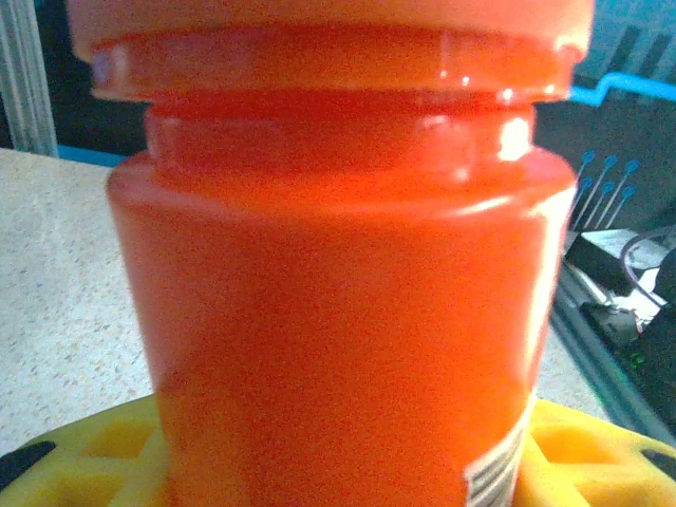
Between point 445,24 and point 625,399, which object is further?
point 625,399

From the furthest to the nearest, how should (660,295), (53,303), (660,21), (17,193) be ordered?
(660,21), (17,193), (660,295), (53,303)

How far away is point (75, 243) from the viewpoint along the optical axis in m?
0.406

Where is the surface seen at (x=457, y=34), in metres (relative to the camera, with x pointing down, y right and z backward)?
(-0.023, 0.013, -0.043)

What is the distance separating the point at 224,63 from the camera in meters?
0.044

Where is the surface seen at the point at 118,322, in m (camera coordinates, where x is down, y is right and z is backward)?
(0.057, -0.178, -0.331)

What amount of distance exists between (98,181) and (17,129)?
16.6 centimetres

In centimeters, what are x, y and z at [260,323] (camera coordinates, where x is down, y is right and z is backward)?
(0.8, -0.9, -4.7)

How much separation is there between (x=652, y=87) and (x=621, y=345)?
0.385 m

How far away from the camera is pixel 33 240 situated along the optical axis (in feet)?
1.305

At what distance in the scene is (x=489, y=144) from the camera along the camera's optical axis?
0.049m

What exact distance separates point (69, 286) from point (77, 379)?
0.108m

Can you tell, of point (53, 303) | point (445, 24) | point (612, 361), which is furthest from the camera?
point (612, 361)

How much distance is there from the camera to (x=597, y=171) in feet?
2.054

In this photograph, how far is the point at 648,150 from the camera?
61.2 cm

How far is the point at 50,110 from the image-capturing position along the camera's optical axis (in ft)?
1.897

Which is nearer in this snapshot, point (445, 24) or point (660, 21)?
point (445, 24)

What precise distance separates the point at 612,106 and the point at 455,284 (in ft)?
2.247

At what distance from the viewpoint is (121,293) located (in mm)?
360

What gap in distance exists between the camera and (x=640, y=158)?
61.9 cm

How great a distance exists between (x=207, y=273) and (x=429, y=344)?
0.027m

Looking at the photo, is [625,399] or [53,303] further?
[625,399]
